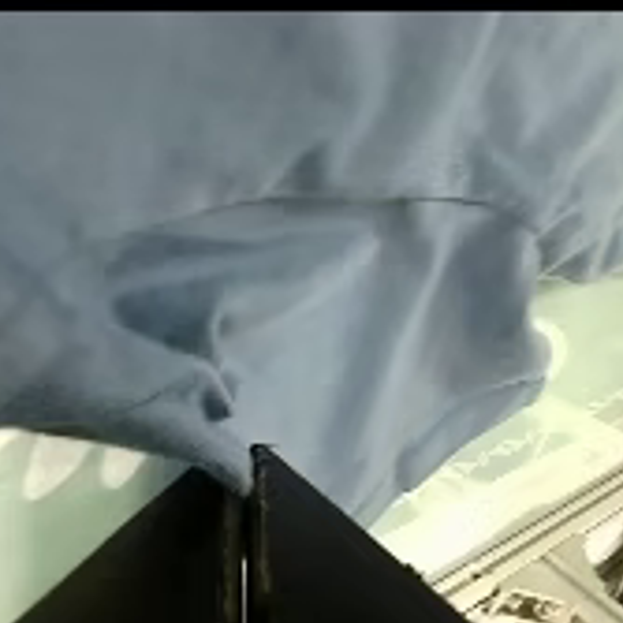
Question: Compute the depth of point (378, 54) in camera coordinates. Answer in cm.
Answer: 17.8 cm.

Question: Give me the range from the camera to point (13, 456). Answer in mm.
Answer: 168 mm.

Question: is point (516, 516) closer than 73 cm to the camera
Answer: Yep.

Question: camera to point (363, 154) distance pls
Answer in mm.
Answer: 193 mm.

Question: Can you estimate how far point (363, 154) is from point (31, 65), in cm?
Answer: 8.1 cm.

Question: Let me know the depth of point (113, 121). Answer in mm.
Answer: 146 mm.

